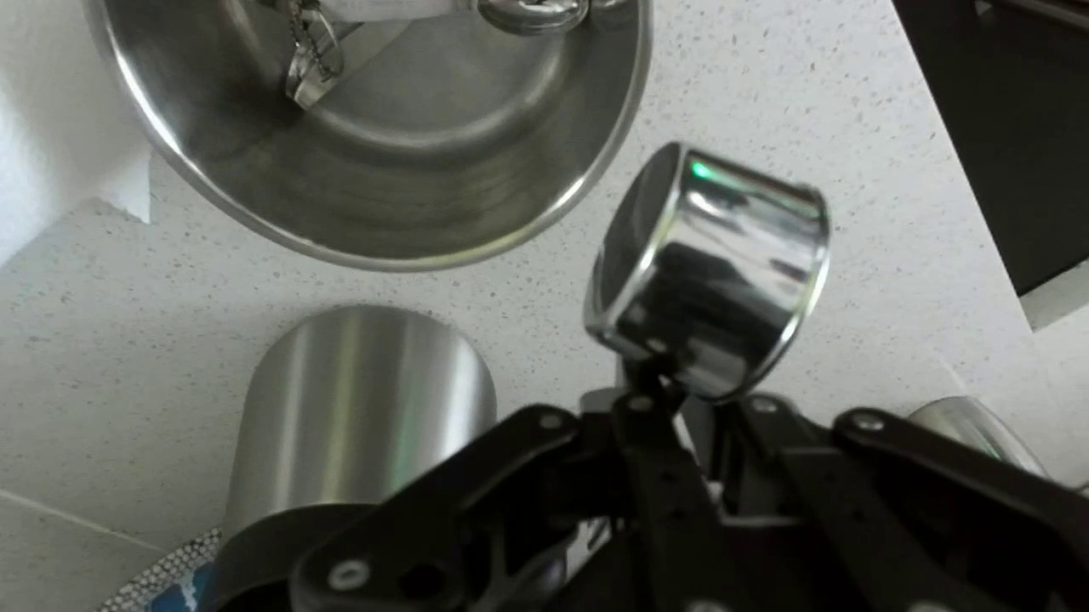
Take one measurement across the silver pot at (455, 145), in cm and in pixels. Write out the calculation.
Real size ≈ 16.0 cm
Opposite edges: (149, 135), (624, 135)
Size in pixels = 624 - 149 = 475 px
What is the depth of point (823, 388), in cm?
48.5
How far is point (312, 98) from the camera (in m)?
0.29
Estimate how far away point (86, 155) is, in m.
0.24
